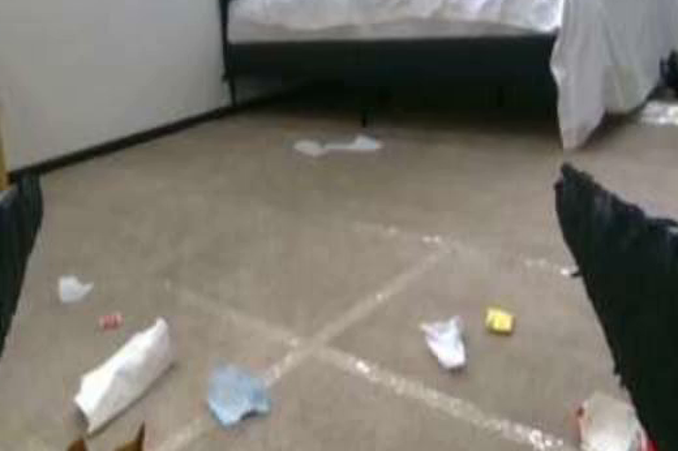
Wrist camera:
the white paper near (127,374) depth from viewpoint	123 centimeters
